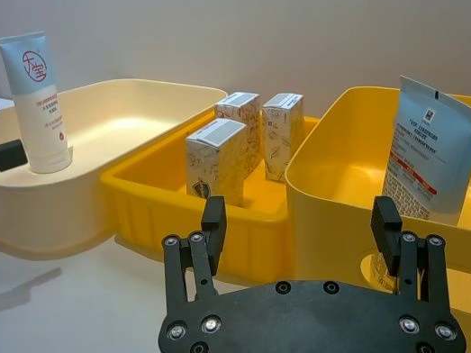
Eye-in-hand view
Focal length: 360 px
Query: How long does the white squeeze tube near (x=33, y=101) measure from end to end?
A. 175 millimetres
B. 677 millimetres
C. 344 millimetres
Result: A
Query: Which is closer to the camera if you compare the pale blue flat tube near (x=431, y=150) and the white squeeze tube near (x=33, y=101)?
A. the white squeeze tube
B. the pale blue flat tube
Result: B
